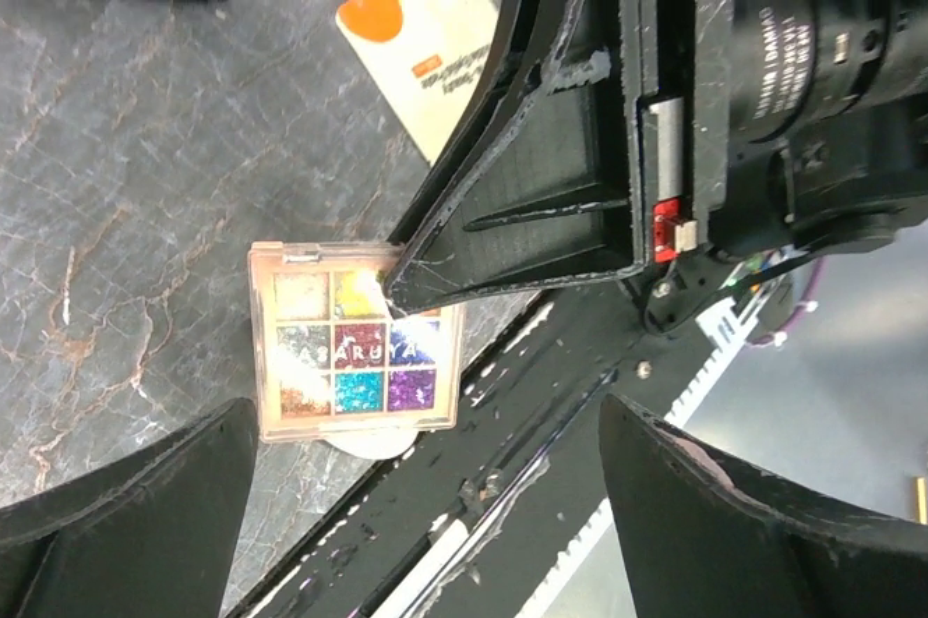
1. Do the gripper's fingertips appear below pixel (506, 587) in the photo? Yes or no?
No
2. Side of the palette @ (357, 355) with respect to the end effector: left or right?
left
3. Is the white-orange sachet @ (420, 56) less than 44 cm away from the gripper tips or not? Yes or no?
Yes
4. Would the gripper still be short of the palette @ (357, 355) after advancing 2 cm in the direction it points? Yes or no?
Yes
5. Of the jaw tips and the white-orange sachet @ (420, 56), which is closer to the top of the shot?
The white-orange sachet @ (420, 56)
